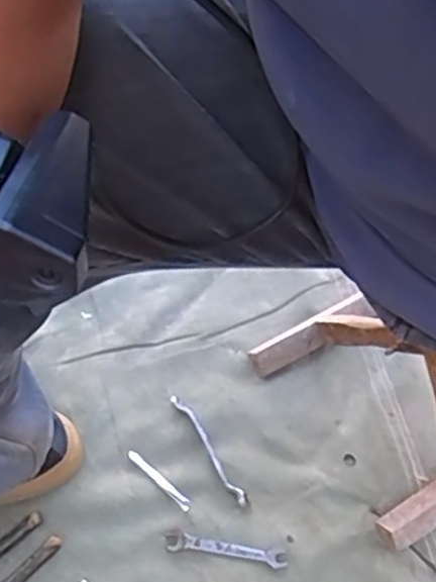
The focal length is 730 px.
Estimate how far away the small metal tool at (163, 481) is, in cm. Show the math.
Opposite edges: (128, 450), (190, 509)
Real size parallel to the image plane ≈ 8.6 cm
Apparent size = sqrt((190 - 128)^2 + (509 - 450)^2) = 86 px
Distance = focal length * real size / apparent size = 730 * 8.6 / 86 = 73.0 cm
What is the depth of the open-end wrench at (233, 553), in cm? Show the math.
Opposite edges: (165, 539), (287, 560)
Real size parallel to the image plane ≈ 12.0 cm
Apparent size = sqrt((287 - 165)^2 + (560 - 539)^2) = 124 px
Distance = focal length * real size / apparent size = 730 * 12.0 / 124 = 70.6 cm
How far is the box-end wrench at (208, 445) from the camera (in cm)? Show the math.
Opposite edges: (174, 395), (246, 508)
Real size parallel to the image plane ≈ 13.6 cm
Apparent size = sqrt((246 - 174)^2 + (508 - 395)^2) = 134 px
Distance = focal length * real size / apparent size = 730 * 13.6 / 134 = 74.1 cm
